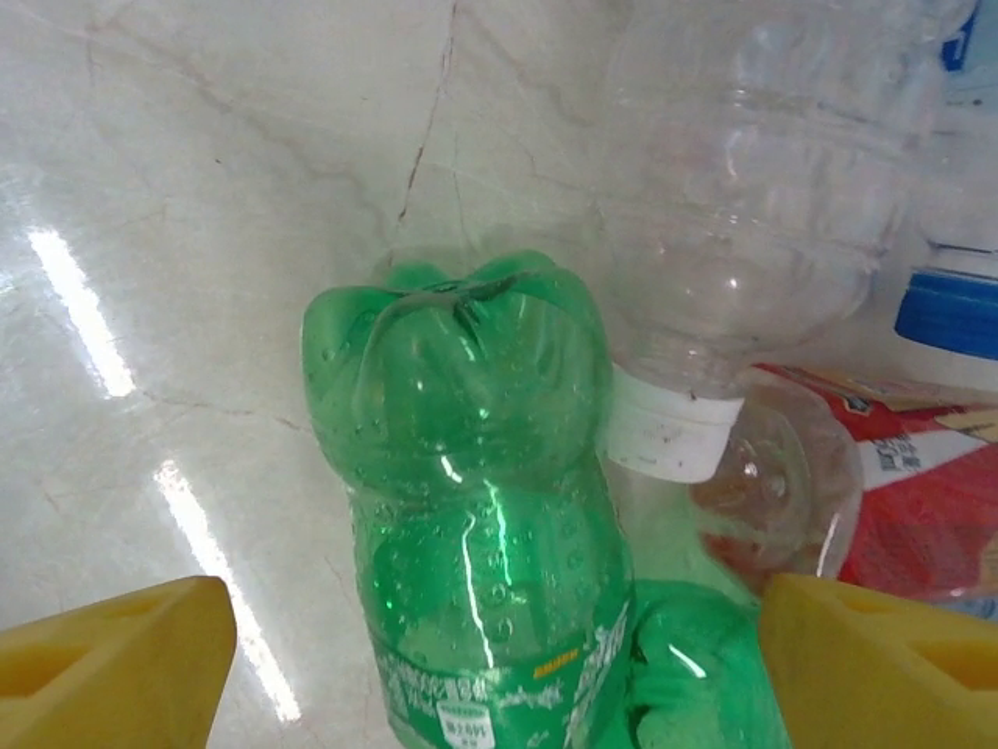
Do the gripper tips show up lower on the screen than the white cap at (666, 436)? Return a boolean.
True.
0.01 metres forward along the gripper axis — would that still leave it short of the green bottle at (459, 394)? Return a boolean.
true
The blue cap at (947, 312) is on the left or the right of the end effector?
Easy: right.
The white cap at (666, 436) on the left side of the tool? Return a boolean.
false
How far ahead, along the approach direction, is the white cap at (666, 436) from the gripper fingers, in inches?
The white cap at (666, 436): 1.7 inches.
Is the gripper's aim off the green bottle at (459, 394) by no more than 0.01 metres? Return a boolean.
false
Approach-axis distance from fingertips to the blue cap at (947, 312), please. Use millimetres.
Approx. 77 millimetres.
